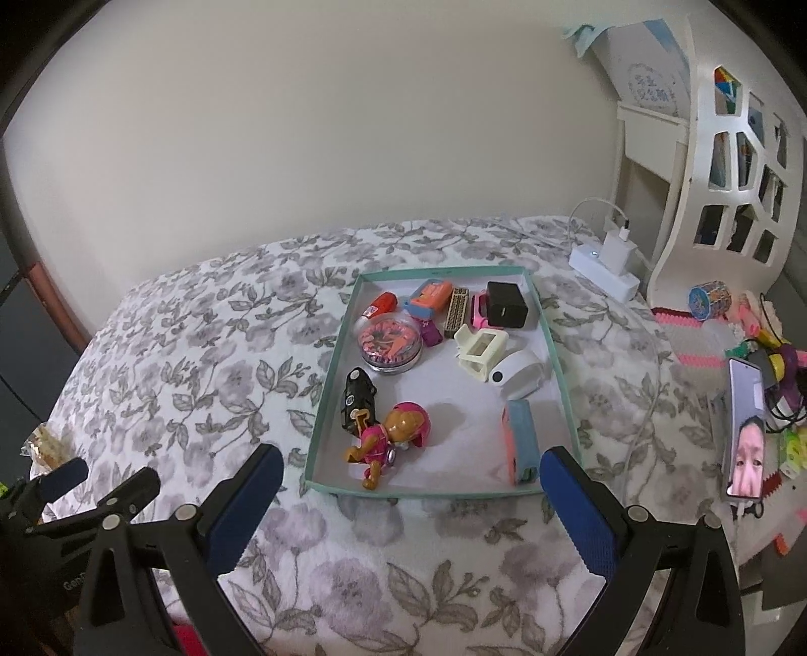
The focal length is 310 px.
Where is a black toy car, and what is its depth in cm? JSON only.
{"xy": [359, 390], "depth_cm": 28.7}
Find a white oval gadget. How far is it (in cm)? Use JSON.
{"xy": [517, 377], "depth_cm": 26.2}
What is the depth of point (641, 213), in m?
0.513
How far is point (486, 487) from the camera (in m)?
0.239
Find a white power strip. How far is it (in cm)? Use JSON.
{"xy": [584, 258], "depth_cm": 39.6}
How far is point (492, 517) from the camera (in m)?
0.222
